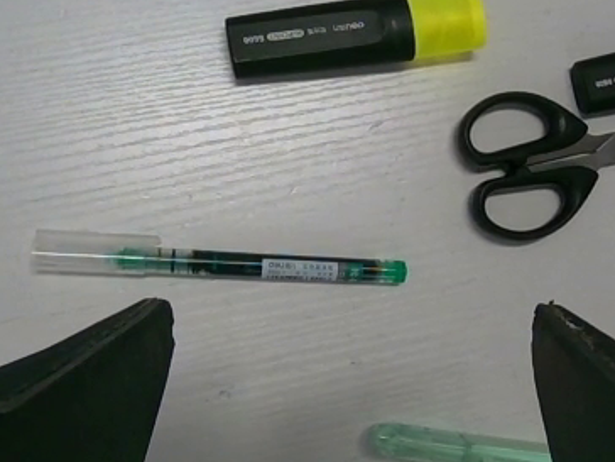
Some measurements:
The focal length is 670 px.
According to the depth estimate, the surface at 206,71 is 26.7 centimetres from the camera.
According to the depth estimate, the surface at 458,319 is 27.8 centimetres from the camera.
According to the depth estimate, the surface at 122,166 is 26.1 centimetres from the camera.
